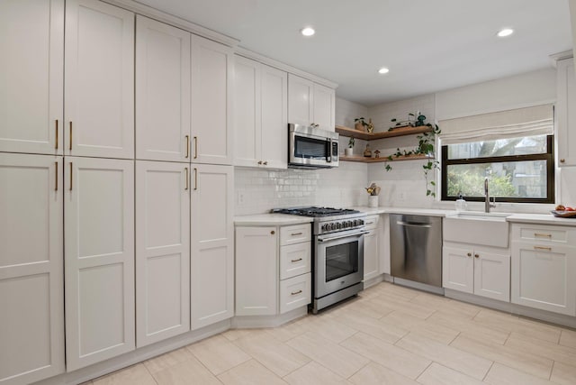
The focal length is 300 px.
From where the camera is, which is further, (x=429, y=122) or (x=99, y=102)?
(x=429, y=122)

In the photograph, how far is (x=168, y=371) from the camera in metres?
2.04

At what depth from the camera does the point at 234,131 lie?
2809mm

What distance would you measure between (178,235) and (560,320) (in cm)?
350

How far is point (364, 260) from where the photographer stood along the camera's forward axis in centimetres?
363

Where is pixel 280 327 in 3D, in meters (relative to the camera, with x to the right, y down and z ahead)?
(-0.07, 1.22, 2.69)

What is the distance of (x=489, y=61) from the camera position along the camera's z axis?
309 cm

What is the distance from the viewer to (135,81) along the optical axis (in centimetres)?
210

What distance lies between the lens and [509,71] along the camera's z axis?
3348mm

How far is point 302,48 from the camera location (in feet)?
9.25

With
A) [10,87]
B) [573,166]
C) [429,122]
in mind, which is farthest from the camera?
[429,122]

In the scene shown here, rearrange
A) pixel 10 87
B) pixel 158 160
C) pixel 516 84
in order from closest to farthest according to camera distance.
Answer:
1. pixel 10 87
2. pixel 158 160
3. pixel 516 84

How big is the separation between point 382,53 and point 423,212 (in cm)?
186

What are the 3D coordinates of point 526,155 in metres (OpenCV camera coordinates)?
(2.80, -0.43, 3.49)

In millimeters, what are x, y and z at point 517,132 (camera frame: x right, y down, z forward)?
(2672, -690, 3461)

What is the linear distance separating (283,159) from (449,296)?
8.06 feet

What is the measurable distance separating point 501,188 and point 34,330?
182 inches

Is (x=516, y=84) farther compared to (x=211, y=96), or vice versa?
(x=516, y=84)

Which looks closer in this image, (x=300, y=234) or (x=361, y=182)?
(x=300, y=234)

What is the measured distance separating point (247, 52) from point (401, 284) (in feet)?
10.8

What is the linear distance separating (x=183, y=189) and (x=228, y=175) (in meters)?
0.43

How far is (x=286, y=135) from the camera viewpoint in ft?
10.6

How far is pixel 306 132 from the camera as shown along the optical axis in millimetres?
3320
